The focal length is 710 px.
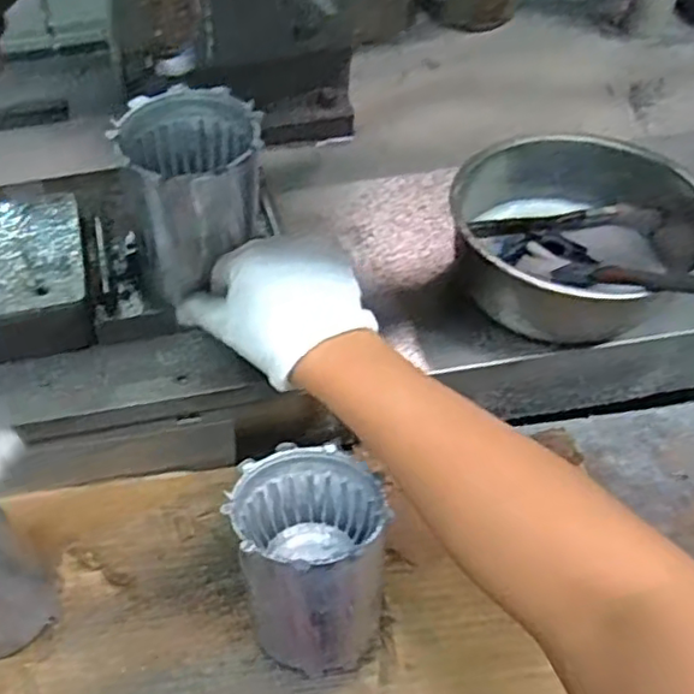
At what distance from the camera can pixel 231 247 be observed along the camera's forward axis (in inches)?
19.13

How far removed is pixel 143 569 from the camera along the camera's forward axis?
1.608 feet

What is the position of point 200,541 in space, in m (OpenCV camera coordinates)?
(-0.112, 0.149, 0.515)

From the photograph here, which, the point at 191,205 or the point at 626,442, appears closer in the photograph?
the point at 191,205

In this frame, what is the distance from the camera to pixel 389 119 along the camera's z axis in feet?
3.44

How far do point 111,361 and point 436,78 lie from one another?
76.2 cm

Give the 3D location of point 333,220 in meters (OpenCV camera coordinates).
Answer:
(-0.019, -0.116, 0.708)

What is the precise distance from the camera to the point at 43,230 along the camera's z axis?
0.52 metres

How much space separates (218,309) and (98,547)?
202 millimetres

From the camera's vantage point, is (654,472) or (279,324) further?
(654,472)

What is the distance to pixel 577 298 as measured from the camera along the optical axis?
55.4 cm

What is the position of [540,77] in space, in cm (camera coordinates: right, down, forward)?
(24.6, -35.5, 110.1)

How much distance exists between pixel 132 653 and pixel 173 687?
1.48 inches

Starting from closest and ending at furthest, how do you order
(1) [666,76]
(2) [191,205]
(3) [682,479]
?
1. (2) [191,205]
2. (3) [682,479]
3. (1) [666,76]

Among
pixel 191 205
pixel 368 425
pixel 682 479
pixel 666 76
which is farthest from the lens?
pixel 666 76

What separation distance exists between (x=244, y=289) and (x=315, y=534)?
0.17 meters

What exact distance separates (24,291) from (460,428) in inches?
12.24

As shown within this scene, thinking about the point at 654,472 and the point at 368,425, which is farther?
the point at 654,472

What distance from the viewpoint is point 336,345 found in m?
0.43

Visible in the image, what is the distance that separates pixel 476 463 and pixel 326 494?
126mm

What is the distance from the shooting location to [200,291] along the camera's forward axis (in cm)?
49.2

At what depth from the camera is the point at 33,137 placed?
3.032 feet

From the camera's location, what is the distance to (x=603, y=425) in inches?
24.80
